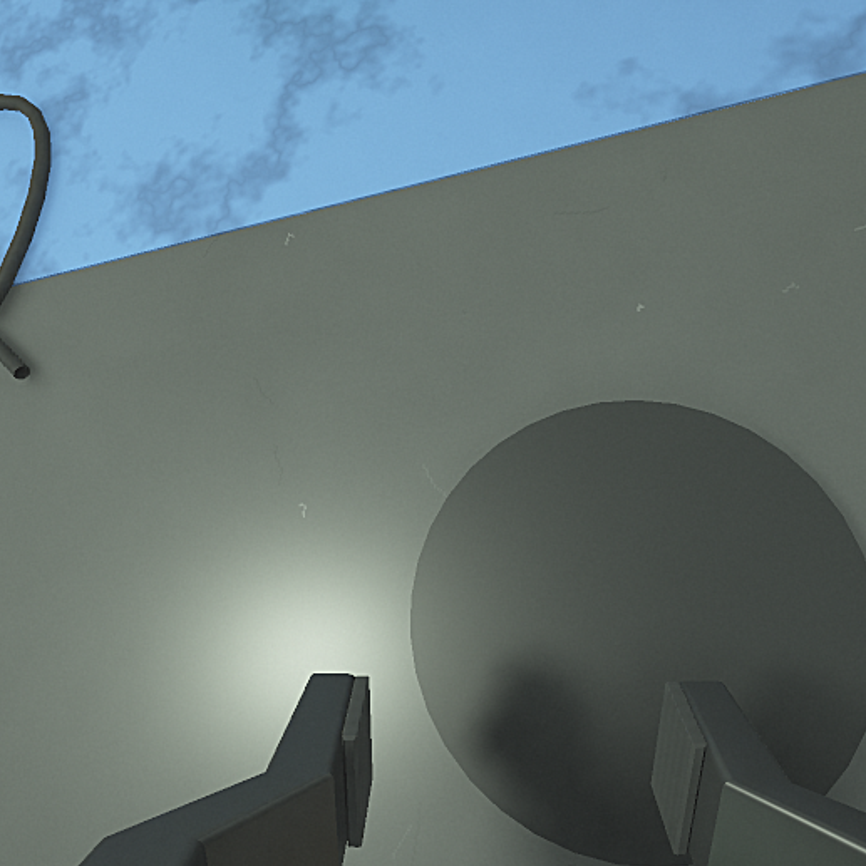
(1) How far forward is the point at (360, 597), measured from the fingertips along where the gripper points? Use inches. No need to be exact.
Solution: Around 2 in
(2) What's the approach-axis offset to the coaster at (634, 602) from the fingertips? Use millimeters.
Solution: Around 35 mm
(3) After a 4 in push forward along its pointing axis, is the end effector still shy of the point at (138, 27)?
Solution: Yes
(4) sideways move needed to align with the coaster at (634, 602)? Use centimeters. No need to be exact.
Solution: 3 cm right
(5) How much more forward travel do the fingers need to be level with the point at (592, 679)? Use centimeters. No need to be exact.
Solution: Around 3 cm
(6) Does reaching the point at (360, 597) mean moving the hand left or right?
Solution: Left
